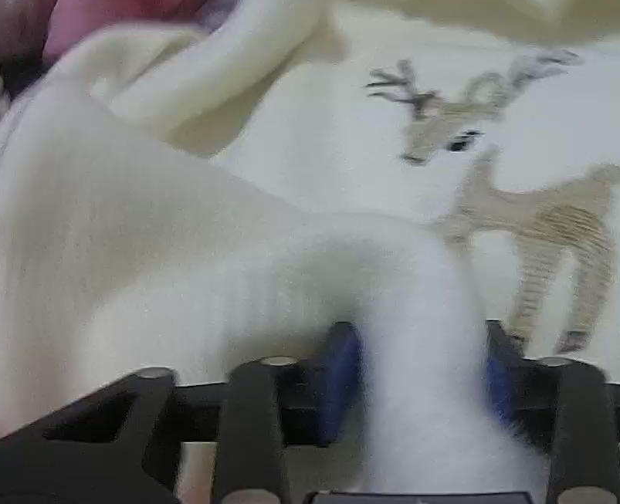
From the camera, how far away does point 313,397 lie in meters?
0.097

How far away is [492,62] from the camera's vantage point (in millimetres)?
265

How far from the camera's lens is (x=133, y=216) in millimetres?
139

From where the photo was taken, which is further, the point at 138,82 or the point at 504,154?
the point at 138,82

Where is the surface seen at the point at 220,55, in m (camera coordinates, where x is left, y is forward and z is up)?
(0.050, 0.292, 0.102)

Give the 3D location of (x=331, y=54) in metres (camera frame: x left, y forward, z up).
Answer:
(-0.010, 0.319, 0.113)

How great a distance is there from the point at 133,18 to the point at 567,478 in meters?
0.498

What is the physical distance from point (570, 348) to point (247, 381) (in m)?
0.103

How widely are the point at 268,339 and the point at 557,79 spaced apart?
0.194m

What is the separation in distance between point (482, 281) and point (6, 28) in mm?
528

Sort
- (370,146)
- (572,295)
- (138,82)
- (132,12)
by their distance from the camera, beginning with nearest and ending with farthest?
(572,295) → (370,146) → (138,82) → (132,12)

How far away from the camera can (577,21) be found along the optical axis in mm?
243

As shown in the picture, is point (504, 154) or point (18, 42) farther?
point (18, 42)

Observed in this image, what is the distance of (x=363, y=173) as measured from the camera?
247 millimetres

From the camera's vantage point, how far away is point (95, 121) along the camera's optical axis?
0.144m

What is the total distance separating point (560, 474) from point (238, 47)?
27.5cm

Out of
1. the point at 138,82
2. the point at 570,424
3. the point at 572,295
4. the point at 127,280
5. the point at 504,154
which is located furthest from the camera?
the point at 138,82

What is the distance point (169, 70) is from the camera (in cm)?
29.8

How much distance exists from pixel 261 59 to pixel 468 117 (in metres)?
0.119

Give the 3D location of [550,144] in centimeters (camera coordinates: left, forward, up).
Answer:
(-9.5, 21.2, 4.2)

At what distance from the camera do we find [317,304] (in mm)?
120

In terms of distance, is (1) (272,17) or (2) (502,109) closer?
(2) (502,109)

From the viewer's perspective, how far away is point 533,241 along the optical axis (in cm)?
18.4
